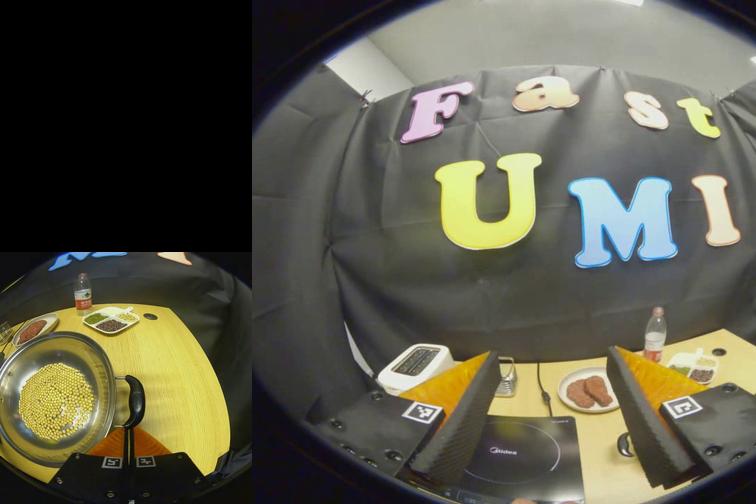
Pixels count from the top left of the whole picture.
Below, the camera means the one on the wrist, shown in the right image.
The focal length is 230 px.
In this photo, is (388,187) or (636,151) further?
(388,187)

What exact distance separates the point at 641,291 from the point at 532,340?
42.3cm

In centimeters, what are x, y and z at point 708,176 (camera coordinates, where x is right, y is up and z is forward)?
(81.2, 36.8, 57.9)

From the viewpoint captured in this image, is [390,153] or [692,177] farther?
[390,153]

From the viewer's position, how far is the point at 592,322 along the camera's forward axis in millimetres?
678

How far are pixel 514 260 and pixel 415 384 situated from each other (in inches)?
19.37

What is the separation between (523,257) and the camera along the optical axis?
2.268ft

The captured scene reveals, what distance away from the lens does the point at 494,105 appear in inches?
30.18

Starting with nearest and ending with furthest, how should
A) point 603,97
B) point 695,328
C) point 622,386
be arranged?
point 622,386 → point 695,328 → point 603,97

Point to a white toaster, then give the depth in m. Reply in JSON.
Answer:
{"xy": [416, 366], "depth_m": 0.486}

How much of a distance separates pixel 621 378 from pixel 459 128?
974mm

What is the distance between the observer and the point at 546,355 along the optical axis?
0.715 metres

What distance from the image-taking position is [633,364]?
10.1cm

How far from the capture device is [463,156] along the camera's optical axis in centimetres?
75.7

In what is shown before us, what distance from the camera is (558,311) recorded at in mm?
691

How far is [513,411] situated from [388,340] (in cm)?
60.6

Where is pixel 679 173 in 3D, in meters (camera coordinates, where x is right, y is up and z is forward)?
(0.660, 0.356, 0.616)

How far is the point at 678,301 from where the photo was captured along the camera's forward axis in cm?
61.2
